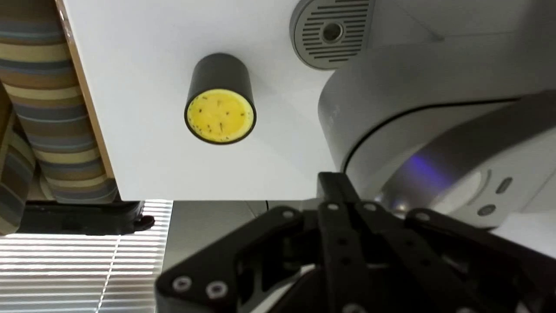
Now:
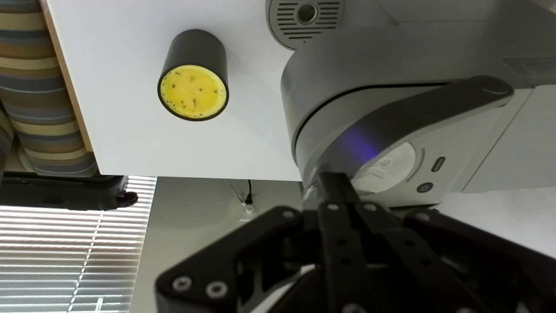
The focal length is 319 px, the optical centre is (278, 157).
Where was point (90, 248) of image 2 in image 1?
[108, 274]
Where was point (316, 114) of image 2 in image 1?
[372, 141]
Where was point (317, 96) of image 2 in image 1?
[371, 121]
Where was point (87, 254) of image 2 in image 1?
[105, 281]
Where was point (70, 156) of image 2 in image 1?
[90, 183]
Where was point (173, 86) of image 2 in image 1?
[199, 111]
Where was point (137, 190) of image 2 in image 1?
[154, 213]
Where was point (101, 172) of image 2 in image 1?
[122, 198]
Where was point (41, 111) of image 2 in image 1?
[63, 140]
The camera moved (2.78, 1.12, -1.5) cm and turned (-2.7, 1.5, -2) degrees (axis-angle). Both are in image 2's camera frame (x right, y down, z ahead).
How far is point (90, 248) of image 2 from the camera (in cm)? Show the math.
Match in image 1: (108, 274)
Lens distortion: small
Without the rotation = (108, 274) rotated by (2.7, -1.5, 2) degrees = (96, 253)
Shift in x = 96 - 90 = 6 px, too small to triangulate
Depth by eye ≈ 100.1 cm
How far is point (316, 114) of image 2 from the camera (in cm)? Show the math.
Match in image 1: (372, 141)
Lens distortion: small
Without the rotation = (372, 141) rotated by (2.7, -1.5, 2) degrees = (364, 129)
Shift in x = 364 - 316 = 48 px
Pixels from centre = 364 - 278 = 86 px
Depth = (focal length · move right - pixels from centre · move ahead) / shift = (319 · 2.78 - 86 · (-1.5)) / 48 = (886.82 - (-129)) / 48 = 1015.82 / 48 = 21.2 cm
